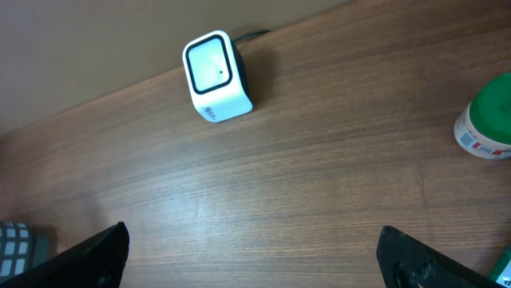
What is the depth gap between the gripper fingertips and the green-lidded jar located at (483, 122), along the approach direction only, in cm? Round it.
16 centimetres.
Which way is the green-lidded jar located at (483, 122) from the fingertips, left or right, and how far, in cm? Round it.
22 centimetres right.
